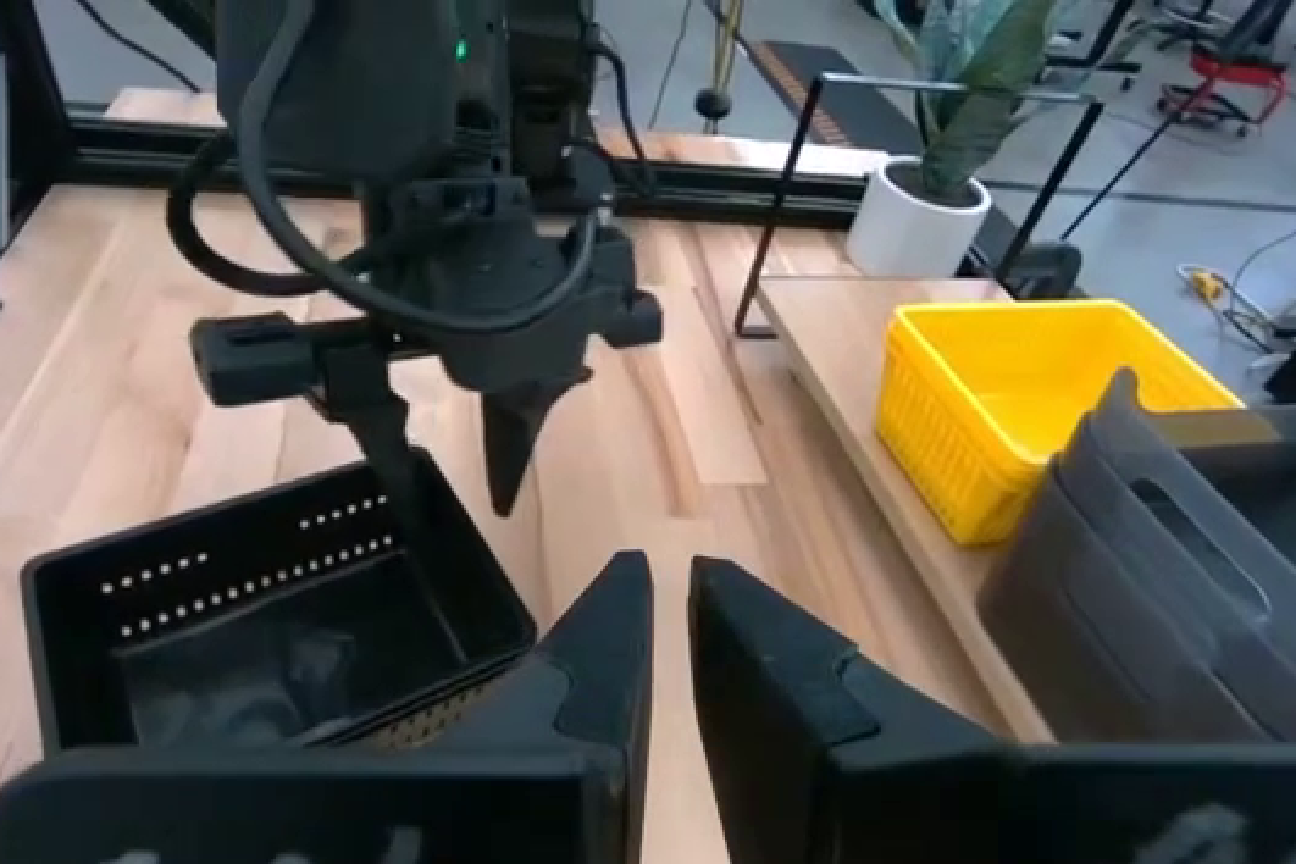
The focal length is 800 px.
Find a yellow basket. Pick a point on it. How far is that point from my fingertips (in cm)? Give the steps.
Where the fingertips would meet: at (680, 578), depth ≈ 10.9 cm
Yellow basket: at (1001, 367), depth ≈ 44.1 cm
Forward = object depth - fingertip depth = 44.1 - 10.9 = 33.2 cm
Right of the fingertips ≈ 21.2 cm
Down from the fingertips ≈ -6.1 cm
Distance = √(forward² + right² + down²) = √(33.2² + 21.2² + (-6.1)²) = 39.9 cm
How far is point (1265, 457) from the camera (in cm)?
35.6
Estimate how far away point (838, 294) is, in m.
0.547
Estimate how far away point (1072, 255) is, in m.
0.659
